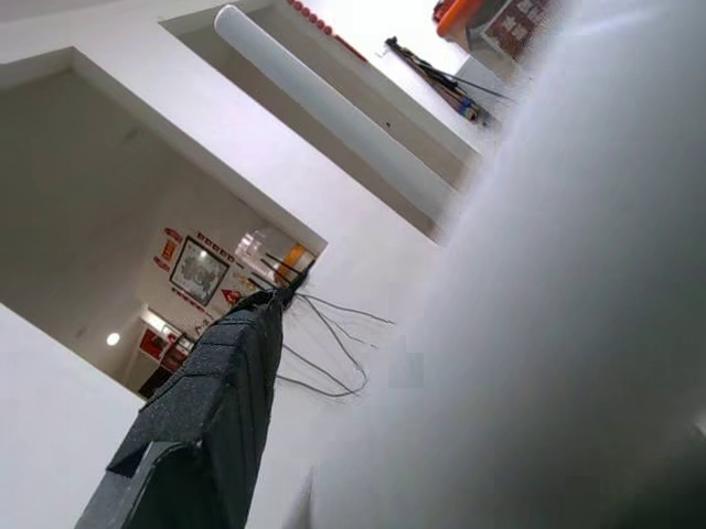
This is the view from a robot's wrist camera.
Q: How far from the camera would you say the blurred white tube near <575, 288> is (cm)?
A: Somewhere near 8.9 cm.
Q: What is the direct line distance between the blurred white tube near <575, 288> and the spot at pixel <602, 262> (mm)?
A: Estimated: 25 mm.
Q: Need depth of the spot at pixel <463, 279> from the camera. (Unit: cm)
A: 11.4 cm or so.
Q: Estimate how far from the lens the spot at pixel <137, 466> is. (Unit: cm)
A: Its depth is about 6.1 cm.
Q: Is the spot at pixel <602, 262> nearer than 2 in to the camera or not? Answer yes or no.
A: No.
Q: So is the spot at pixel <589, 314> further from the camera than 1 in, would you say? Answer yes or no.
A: Yes.
